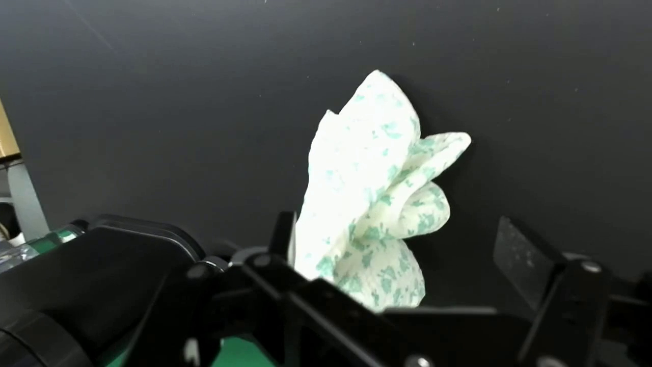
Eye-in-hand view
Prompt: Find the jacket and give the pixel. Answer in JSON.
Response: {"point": null}

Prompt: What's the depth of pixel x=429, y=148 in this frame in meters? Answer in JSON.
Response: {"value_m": 0.330}

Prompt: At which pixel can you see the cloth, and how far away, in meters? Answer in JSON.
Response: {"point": [356, 179], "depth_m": 0.274}

